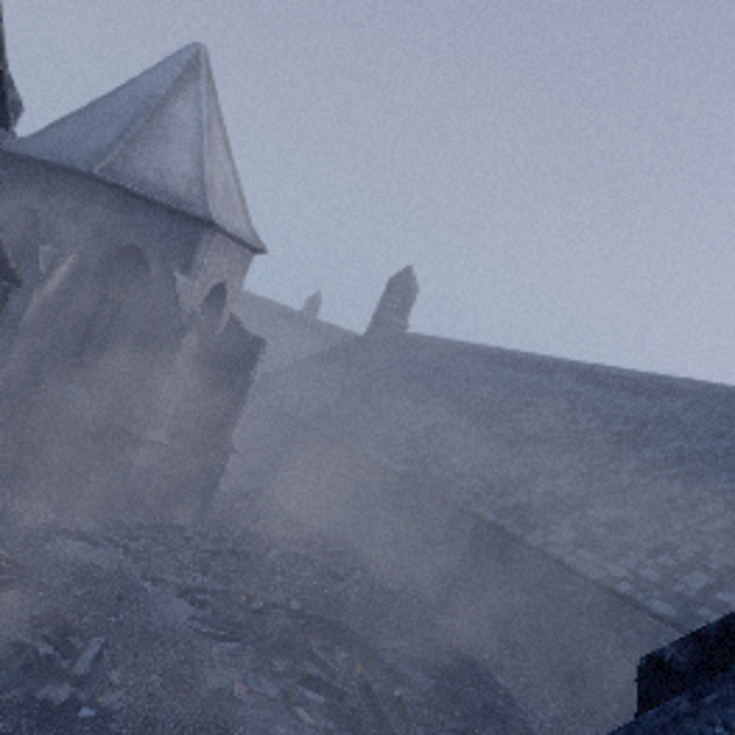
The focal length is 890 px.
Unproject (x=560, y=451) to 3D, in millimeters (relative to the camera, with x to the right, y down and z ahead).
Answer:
(6058, 2584, 27009)

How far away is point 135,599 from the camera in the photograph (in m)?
16.2

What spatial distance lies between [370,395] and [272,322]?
26346 millimetres

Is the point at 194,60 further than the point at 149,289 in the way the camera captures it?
Yes

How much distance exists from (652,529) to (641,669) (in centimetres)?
1623

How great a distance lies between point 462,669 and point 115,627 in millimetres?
6679

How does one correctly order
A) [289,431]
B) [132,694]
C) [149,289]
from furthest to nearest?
[289,431]
[149,289]
[132,694]

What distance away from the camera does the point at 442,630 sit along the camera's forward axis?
64.9 ft

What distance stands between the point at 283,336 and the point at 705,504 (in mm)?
47498

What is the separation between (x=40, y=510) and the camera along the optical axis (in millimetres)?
20803

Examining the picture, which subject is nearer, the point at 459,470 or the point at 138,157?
the point at 138,157

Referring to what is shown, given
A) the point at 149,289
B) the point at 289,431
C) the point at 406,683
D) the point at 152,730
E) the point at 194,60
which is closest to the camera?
the point at 152,730

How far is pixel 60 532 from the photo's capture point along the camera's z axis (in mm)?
19569

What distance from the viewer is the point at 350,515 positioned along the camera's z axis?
33.3 m

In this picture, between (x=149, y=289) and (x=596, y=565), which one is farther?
(x=149, y=289)

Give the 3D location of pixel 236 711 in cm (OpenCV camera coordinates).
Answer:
(-182, 502, 1350)

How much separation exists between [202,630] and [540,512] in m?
10.6

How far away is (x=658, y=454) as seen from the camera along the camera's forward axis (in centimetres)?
2420

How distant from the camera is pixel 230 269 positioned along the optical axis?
23.9 m

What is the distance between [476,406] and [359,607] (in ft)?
53.3

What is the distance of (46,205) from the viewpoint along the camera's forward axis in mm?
21690

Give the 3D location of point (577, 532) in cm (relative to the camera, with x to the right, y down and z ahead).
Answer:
(532, 411, 2184)

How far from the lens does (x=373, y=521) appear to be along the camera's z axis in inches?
1236
